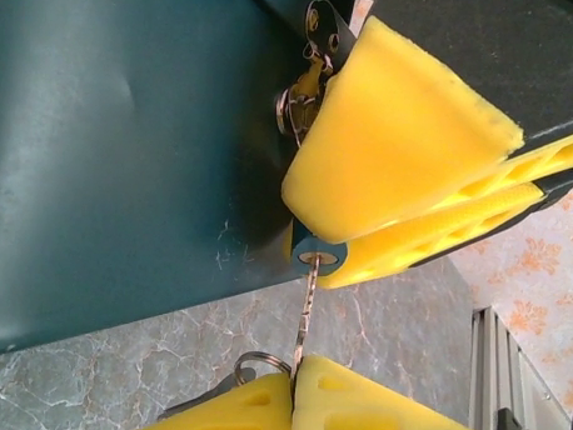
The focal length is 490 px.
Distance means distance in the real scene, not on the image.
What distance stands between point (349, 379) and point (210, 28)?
62mm

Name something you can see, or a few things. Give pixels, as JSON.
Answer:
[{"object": "wire ring", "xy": [255, 363]}, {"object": "small metal hasp", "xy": [312, 60]}]

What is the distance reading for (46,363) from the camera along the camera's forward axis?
18.1cm

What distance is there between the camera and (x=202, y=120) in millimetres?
79

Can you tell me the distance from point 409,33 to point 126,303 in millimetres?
66

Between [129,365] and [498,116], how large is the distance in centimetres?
18.1

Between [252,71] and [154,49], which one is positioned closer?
[154,49]

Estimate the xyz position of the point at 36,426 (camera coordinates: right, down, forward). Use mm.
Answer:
(-85, 72, 168)

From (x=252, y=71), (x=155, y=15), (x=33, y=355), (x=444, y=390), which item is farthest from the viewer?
(x=444, y=390)

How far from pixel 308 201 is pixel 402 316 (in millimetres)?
389

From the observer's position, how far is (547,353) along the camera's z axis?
0.706m

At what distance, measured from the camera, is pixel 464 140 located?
80mm

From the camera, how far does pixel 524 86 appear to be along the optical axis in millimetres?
84

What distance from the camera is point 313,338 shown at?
32.4 cm

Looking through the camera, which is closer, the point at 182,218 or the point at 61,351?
the point at 182,218

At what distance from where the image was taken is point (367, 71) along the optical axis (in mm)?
85

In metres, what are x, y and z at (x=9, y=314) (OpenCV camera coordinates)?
(-0.029, 0.011, 0.052)

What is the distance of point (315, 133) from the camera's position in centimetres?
8.7
